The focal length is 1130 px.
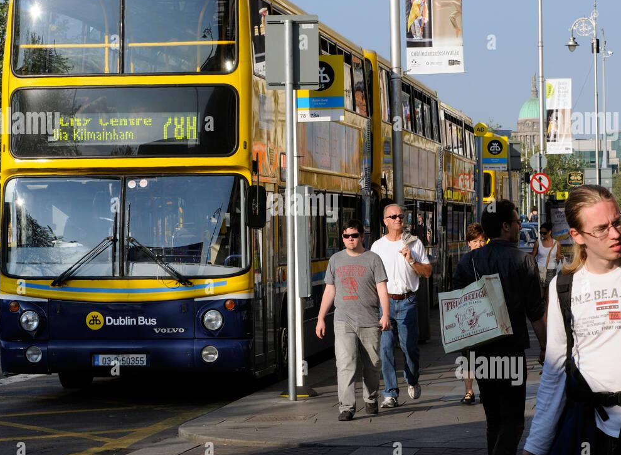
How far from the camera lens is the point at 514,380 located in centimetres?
659

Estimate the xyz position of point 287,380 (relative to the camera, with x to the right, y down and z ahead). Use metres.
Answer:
(-0.27, 1.79, 13.26)

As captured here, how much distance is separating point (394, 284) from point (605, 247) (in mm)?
6858

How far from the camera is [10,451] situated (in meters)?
8.97

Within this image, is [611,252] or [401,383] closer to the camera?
[611,252]

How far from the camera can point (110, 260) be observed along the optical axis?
11.2 m

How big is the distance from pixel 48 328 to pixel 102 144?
1.94 m

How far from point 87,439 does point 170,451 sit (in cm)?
123

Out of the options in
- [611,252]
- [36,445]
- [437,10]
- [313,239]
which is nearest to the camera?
[611,252]

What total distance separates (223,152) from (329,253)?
4.10 m

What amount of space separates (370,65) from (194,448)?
31.9ft

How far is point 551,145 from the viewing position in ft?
138

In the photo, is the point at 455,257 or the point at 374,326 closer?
the point at 374,326

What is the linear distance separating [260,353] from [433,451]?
3979 millimetres

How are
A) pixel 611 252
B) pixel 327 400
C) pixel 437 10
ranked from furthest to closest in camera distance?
pixel 437 10 > pixel 327 400 > pixel 611 252

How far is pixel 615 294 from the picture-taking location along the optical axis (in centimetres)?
416

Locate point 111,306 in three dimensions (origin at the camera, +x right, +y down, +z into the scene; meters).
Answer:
(-1.97, 0.78, 11.23)

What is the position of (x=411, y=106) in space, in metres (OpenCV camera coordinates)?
(1.83, -2.19, 20.48)

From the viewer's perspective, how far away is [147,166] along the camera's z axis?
11.2 m

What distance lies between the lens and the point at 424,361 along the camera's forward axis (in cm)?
1471

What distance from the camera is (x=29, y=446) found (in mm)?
9195

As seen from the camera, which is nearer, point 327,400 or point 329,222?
point 327,400

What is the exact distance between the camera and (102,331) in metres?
11.3
